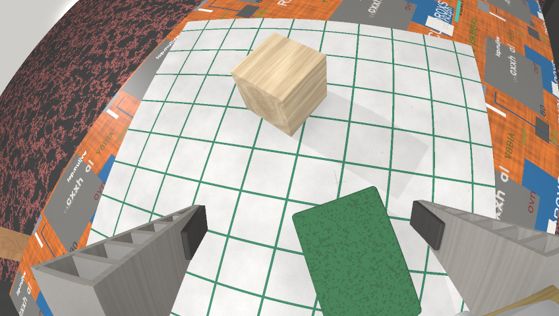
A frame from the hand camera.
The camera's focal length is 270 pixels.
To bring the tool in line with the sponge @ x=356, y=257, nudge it right.
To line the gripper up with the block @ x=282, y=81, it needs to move 0.5 inches to the left.
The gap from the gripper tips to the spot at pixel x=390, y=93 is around 7.3 inches.
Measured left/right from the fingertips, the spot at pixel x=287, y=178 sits 0.3 inches to the left.
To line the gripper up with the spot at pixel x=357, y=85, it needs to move 2.5 inches to the right.
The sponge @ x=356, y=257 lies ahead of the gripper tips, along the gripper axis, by 1.7 inches.
